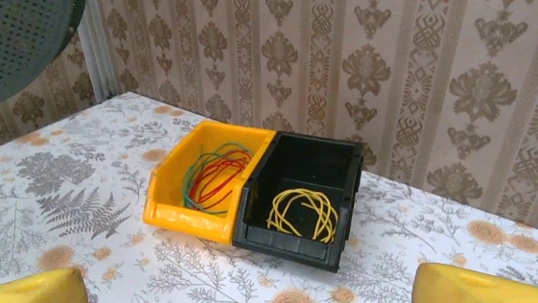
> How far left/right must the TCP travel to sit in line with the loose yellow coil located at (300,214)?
Right by 7.5 centimeters
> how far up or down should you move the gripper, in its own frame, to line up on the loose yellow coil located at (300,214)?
Down by 22.6 centimeters
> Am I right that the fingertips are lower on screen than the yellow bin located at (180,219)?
Yes
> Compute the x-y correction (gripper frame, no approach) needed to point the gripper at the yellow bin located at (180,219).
Left by 7.7 centimeters, then down by 20.4 centimeters
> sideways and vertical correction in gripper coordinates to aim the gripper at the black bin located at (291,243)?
Right by 5.1 centimeters, then down by 20.2 centimeters
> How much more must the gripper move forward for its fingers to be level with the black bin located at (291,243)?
25.4 centimeters
